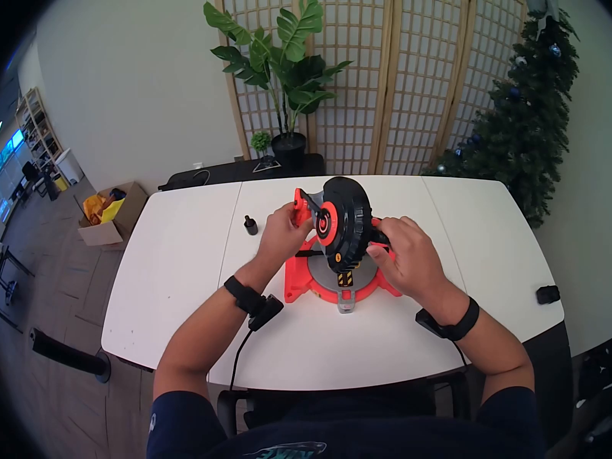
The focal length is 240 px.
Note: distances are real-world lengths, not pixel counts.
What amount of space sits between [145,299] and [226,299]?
366mm

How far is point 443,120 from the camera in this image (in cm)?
108.2

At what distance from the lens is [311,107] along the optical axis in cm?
105.4

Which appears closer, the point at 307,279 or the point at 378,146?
the point at 307,279

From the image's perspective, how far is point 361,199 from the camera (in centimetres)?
29.5

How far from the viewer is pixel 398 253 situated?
0.911 ft

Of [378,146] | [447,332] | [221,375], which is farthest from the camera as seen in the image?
[378,146]

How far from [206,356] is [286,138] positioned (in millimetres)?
1078

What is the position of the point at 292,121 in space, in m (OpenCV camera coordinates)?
(-0.072, -0.518, 1.040)

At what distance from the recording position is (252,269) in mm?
350

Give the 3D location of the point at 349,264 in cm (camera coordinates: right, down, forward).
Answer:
(5.8, 4.6, 30.3)

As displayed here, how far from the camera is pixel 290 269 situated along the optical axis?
0.50 metres

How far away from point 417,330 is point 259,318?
33.1cm

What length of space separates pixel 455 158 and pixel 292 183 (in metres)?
0.93

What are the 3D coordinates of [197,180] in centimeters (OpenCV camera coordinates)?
(-62.2, -27.6, 121.5)

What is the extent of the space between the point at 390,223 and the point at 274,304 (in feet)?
0.76

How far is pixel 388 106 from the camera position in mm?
1056

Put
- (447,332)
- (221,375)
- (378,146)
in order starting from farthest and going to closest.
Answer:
(378,146) → (221,375) → (447,332)

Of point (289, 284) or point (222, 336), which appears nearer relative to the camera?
point (222, 336)

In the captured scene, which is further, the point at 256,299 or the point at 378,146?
the point at 378,146

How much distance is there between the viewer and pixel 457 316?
0.836 feet

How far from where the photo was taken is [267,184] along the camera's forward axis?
2.392 feet

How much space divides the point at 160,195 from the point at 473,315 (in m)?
0.97
